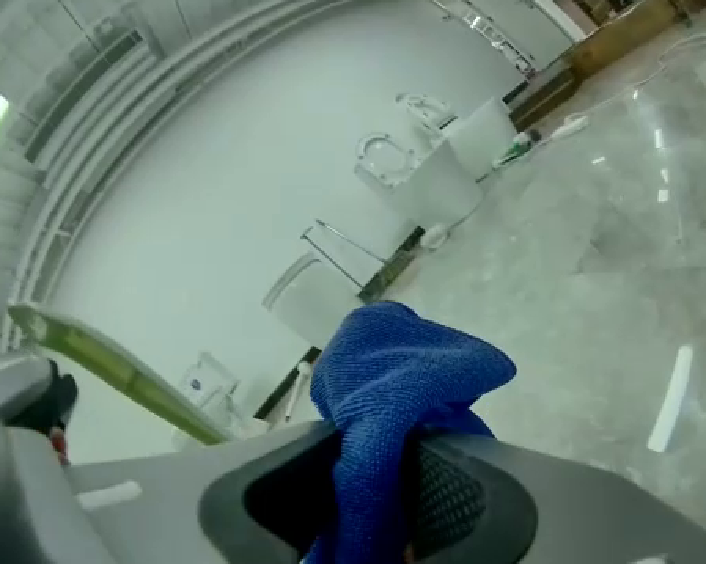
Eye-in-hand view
Which is further into the scene, pixel (258, 324) or the cloth at (404, 369)?
pixel (258, 324)
how far apart the cloth at (404, 369) and pixel (301, 398)
Report lengths in m. Leave out the unit.
1.35
closest to cam between pixel (272, 271) and pixel (533, 299)?
pixel (533, 299)
distance camera pixel (301, 398)
Report lengths in m. Leave out the unit.
1.24
What's the spatial distance between pixel (272, 271) and pixel (533, 299) in m? Leave out the unit.
1.67
Tell me the distance from the camera to pixel (203, 121). Report lengths in m. Leave out the unit.
1.63
More than 1.1 metres between the camera and pixel (304, 165)?
Yes.
From the camera, how far is pixel (236, 258) in m? Leave out the unit.
1.72
